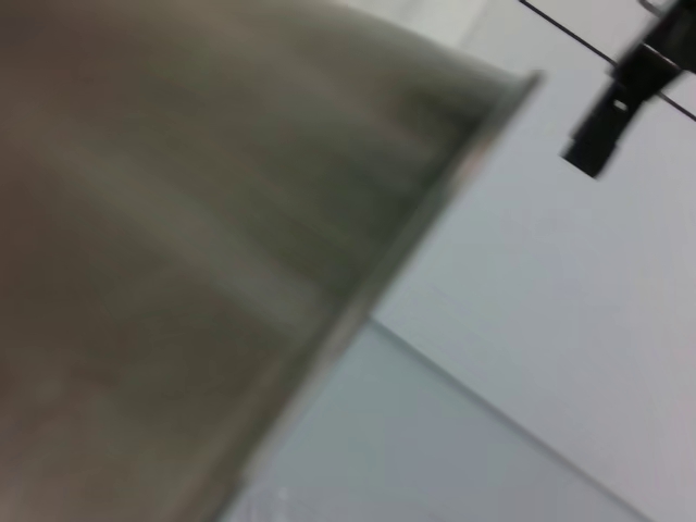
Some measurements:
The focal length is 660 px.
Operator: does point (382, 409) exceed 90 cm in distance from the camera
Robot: No.
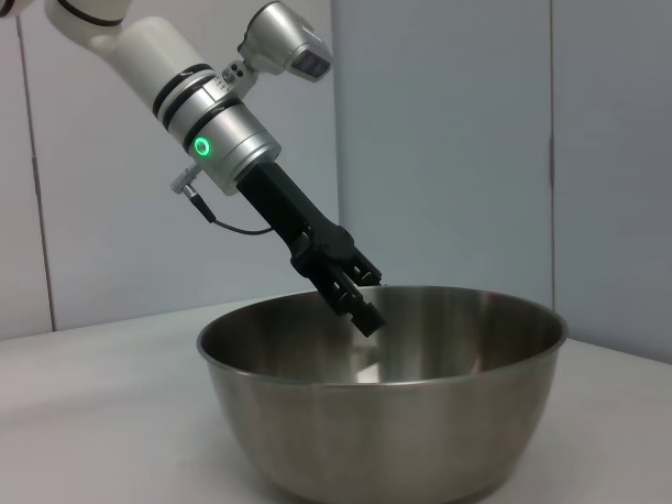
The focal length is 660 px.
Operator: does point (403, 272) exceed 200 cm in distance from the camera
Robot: No.
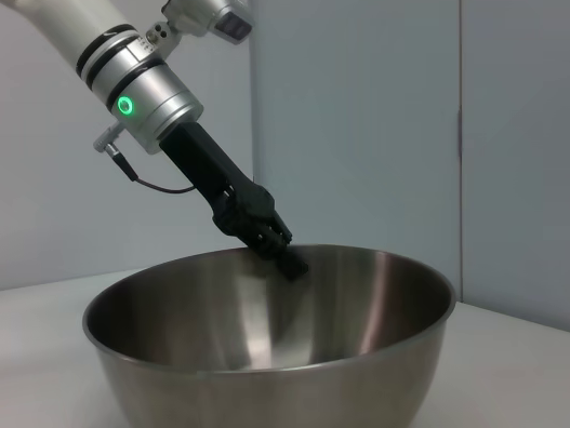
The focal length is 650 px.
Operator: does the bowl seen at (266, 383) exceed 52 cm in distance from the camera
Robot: No.
